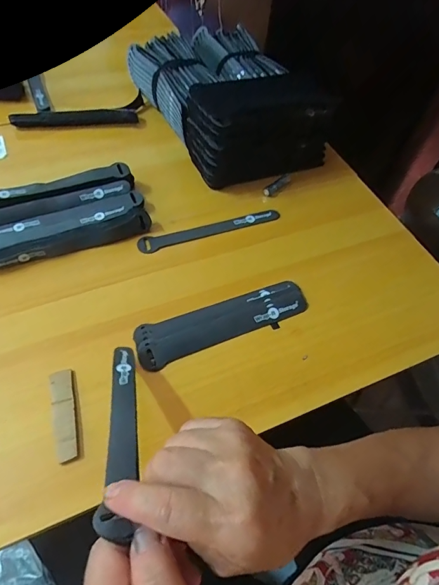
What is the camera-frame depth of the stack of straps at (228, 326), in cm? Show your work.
Opposite edges: (137, 353), (304, 296)
Actual span parallel to the image plane ≈ 19.7 cm
Apparent span = sqrt((304 - 137)^2 + (353 - 296)^2) = 176 px
Focal length ≈ 370 px
Distance from the camera = focal length * actual span / apparent span = 370 * 19.7 / 176 = 41.4 cm
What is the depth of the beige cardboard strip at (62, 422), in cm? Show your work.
Opposite edges: (61, 371), (68, 463)
Actual span parallel to the image plane ≈ 8.7 cm
Apparent span = sqrt((68 - 61)^2 + (463 - 371)^2) = 92 px
Distance from the camera = focal length * actual span / apparent span = 370 * 8.7 / 92 = 35.0 cm
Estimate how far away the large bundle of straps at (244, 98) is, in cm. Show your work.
Opposite edges: (143, 96), (336, 98)
Actual span parallel to the image plane ≈ 30.1 cm
Apparent span = sqrt((336 - 143)^2 + (98 - 96)^2) = 193 px
Distance from the camera = focal length * actual span / apparent span = 370 * 30.1 / 193 = 57.7 cm
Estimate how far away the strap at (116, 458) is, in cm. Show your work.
Opposite edges: (123, 347), (113, 543)
Actual span parallel to the image plane ≈ 14.9 cm
Apparent span = sqrt((123 - 113)^2 + (543 - 347)^2) = 196 px
Distance from the camera = focal length * actual span / apparent span = 370 * 14.9 / 196 = 28.1 cm
